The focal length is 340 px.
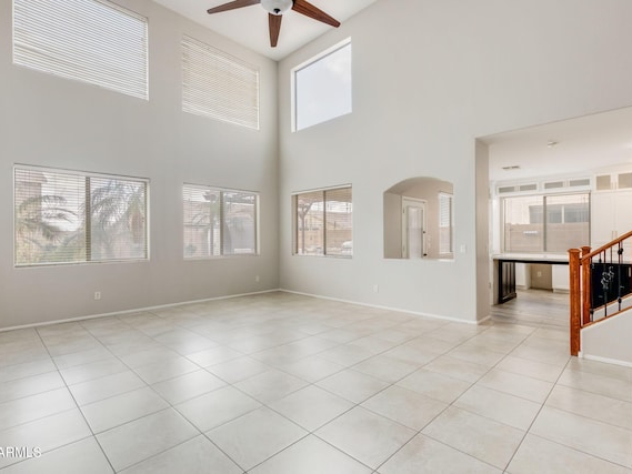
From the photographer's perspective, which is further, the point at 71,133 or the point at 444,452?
the point at 71,133

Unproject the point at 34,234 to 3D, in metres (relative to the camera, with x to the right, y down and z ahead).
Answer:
(-4.17, -0.03, 4.98)

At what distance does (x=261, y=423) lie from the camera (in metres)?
2.34

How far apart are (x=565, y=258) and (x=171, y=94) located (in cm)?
801

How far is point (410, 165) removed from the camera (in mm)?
5658

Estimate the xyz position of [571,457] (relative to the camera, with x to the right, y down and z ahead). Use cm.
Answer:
(149, 129, 196)

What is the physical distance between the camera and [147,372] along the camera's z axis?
3.25 m

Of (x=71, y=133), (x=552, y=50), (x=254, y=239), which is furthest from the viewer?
(x=254, y=239)

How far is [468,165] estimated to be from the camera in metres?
4.97

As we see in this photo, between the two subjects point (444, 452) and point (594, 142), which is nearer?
point (444, 452)

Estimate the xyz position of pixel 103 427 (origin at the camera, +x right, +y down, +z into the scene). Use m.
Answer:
(-1.45, 1.31, 2.30)

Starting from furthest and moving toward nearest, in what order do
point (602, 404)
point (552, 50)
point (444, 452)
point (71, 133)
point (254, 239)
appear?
point (254, 239) > point (71, 133) > point (552, 50) > point (602, 404) > point (444, 452)

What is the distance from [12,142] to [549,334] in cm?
780

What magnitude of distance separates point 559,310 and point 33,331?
8272mm

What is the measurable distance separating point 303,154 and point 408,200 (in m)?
2.51

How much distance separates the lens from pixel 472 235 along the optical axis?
494 centimetres

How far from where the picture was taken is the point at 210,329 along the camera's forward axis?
480 cm

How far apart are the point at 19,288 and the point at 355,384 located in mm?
4977

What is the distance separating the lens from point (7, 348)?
13.0 ft

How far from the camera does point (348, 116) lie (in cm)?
659

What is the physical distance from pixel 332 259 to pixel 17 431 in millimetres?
5307

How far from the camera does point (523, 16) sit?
4.39 metres

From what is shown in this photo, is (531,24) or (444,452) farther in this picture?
(531,24)
